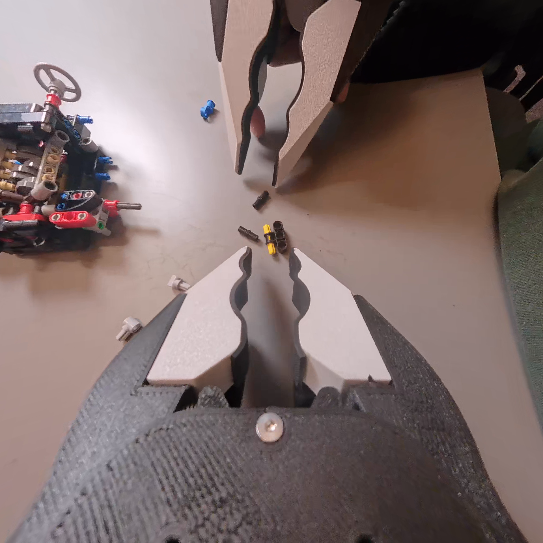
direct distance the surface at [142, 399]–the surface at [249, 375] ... 9.6 cm
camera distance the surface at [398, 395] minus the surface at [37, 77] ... -8.7 cm
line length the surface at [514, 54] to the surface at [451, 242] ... 42.6 cm
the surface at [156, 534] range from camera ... 3.7 cm
